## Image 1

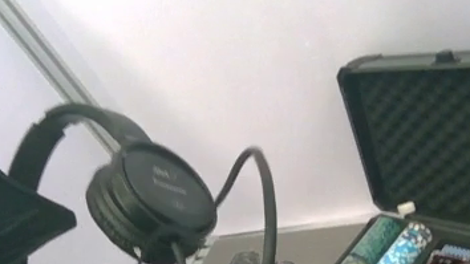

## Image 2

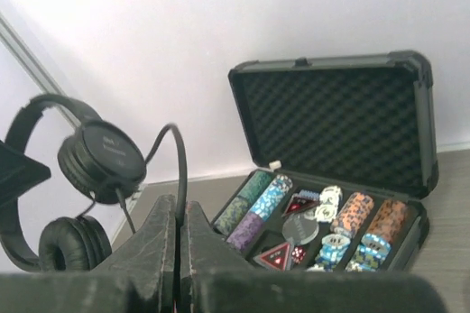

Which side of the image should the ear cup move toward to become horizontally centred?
right
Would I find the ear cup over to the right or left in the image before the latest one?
left
